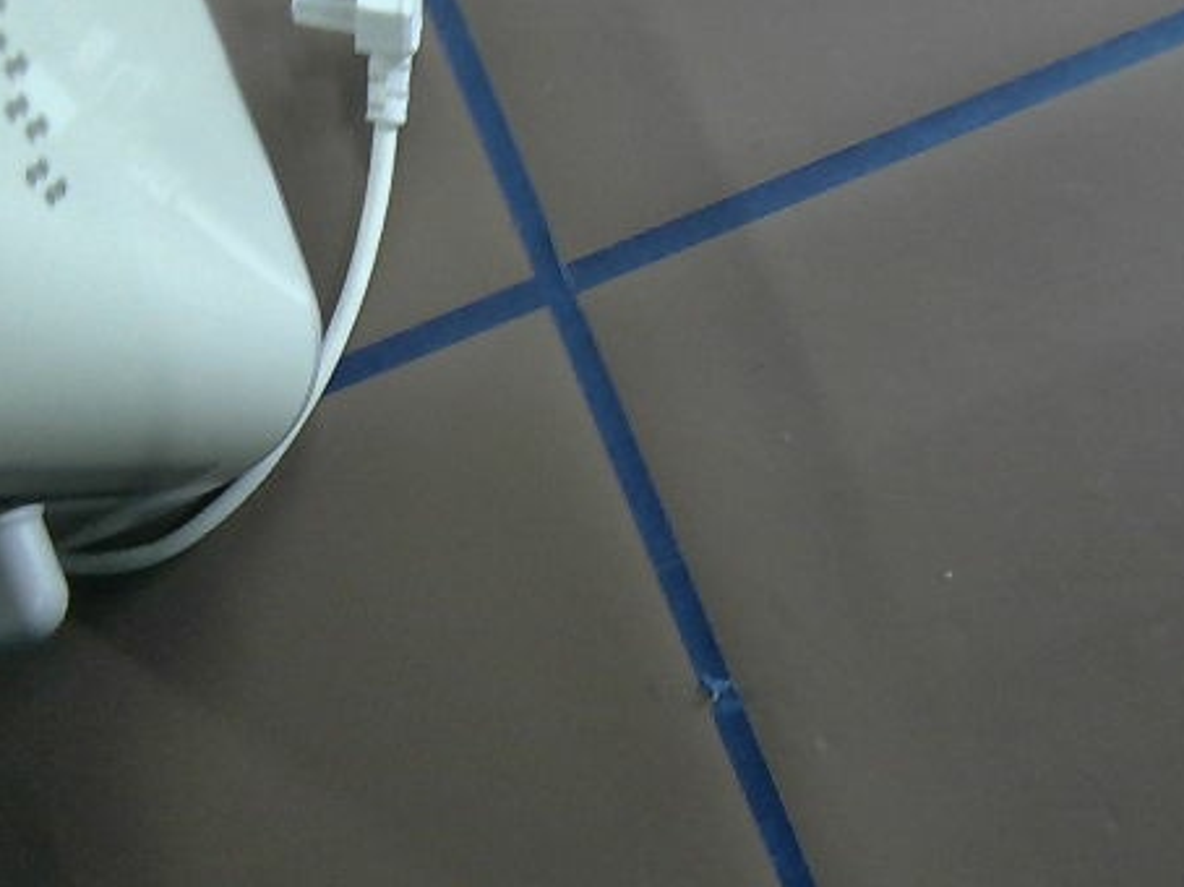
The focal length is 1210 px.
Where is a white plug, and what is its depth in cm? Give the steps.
Position in the image: (379, 1)
Endpoints: (311, 27), (421, 27)
Apparent span = 421 − 311 = 110 px
True span ≈ 3.4 cm
Distance = focal length × true span ÷ apparent span = 1210 × 3.4 ÷ 110 = 37.4 cm
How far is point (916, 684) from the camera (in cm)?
36.2
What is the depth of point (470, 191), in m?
0.37
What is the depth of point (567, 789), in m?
0.37
